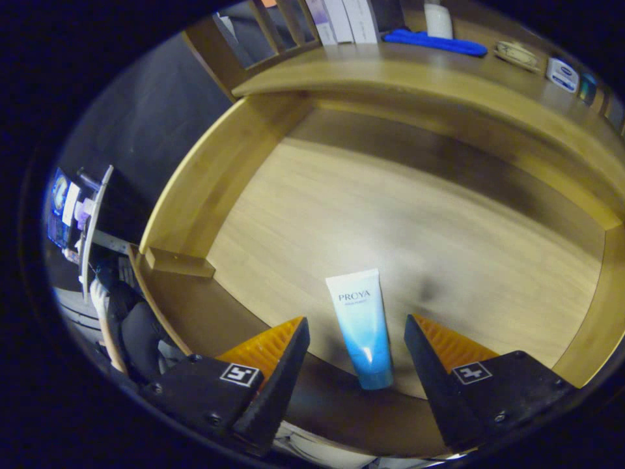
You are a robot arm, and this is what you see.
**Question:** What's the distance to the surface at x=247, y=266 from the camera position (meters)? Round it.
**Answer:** 0.23

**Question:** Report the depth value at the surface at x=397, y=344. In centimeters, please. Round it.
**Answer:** 16

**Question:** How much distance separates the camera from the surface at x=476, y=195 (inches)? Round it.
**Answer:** 7

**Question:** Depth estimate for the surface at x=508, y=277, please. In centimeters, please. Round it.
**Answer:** 13

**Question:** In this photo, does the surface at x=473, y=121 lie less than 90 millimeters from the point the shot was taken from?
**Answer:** No

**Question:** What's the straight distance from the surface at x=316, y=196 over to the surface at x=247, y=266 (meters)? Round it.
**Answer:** 0.12

